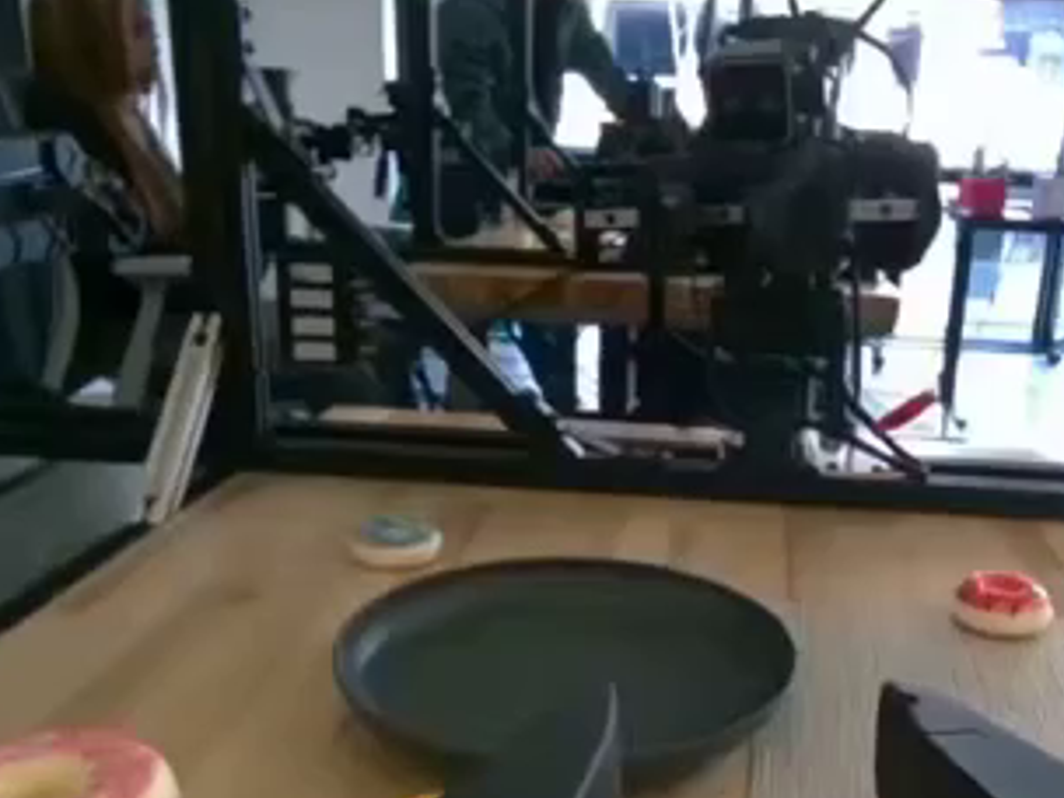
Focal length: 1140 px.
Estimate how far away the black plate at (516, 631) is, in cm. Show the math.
True size ~ 18.9 cm
Edge pixels: (341, 638), (782, 696)
Apparent size = sqrt((782 - 341)**2 + (696 - 638)**2) = 445 px
Distance from the camera = focal length * true size / apparent size = 1140 * 18.9 / 445 = 48.4 cm
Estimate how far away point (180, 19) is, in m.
0.662
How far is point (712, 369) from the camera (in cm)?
75.5
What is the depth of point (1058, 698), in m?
0.507
